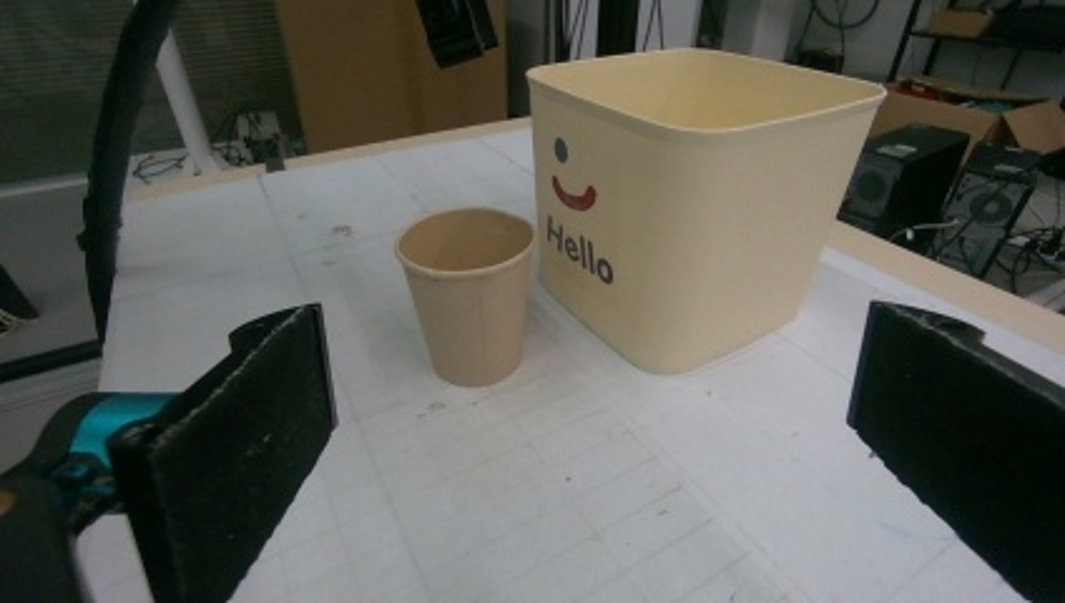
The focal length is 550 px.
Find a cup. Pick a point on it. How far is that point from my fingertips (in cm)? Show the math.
Where the fingertips would meet: at (574, 333), depth ≈ 11.2 cm
Cup: at (470, 295), depth ≈ 26.7 cm
Ahead = object depth - fingertip depth = 26.7 - 11.2 = 15.5 cm
Right of the fingertips ≈ -3.8 cm
Down from the fingertips ≈ -0.9 cm
Straight-line distance = √(ahead² + right² + down²) = √(15.5² + (-3.8)² + (-0.9)²) = 16.0 cm
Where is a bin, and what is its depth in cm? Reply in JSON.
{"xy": [697, 204], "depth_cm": 25.4}
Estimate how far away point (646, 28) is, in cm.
174.7
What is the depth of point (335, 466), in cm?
26.4
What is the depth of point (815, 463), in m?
0.26
